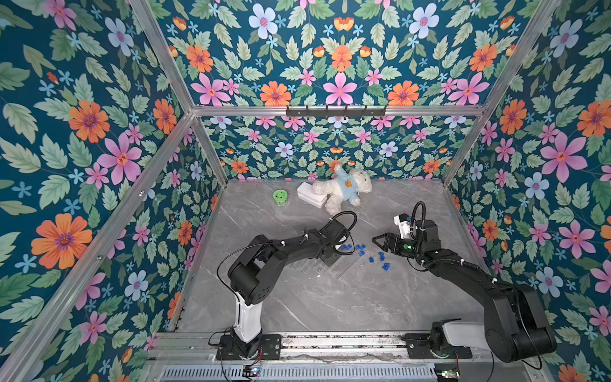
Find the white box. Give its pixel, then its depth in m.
(305, 191), 1.122 m
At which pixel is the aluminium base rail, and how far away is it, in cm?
(163, 345), 77.1 cm
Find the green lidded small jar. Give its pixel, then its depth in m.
(280, 196), 1.096 m
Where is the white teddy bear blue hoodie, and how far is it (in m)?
(345, 185), 1.093 m
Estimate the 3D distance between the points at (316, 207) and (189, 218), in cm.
54.8
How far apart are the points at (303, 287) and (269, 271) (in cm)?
42.5
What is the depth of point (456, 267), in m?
0.582
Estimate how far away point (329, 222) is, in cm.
79.1
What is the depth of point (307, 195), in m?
1.107
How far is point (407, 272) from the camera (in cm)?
91.8
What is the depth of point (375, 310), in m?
0.831
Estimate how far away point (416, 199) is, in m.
1.157
